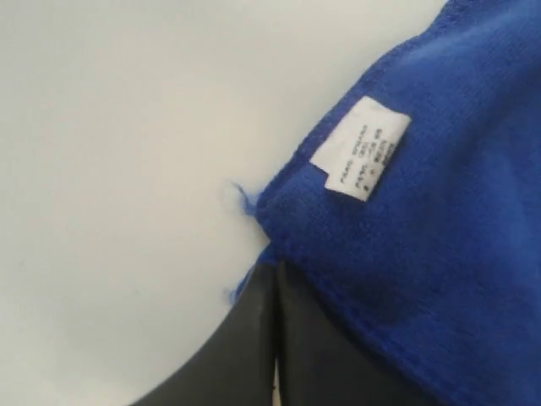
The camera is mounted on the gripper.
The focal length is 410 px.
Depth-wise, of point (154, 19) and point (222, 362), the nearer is point (222, 362).
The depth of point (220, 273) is five inches.
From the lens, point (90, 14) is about six inches away.
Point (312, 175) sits five inches from the camera.
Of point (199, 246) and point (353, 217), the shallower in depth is point (353, 217).
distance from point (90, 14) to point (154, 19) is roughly one inch
